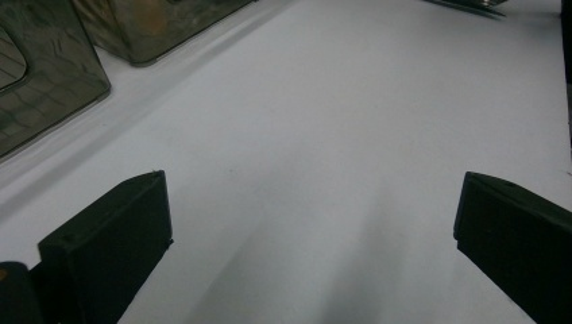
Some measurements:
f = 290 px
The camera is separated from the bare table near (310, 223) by 14.0 centimetres.
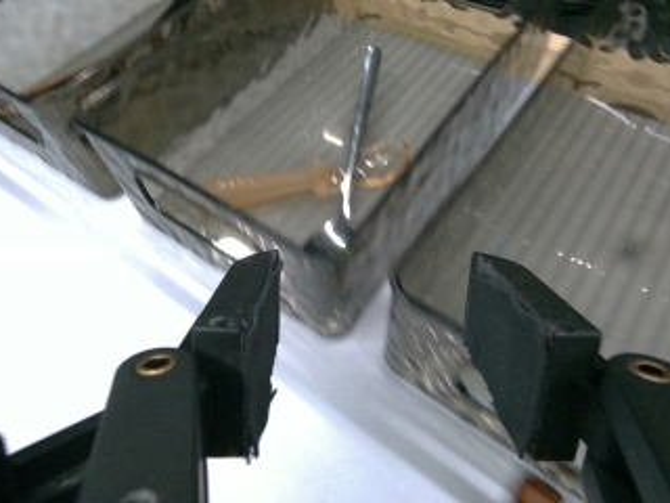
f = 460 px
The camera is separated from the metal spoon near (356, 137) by 30.0 centimetres.
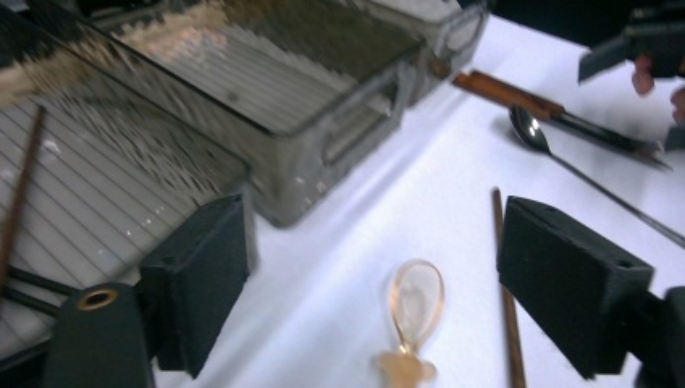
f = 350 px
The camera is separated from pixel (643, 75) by 28.0 centimetres.
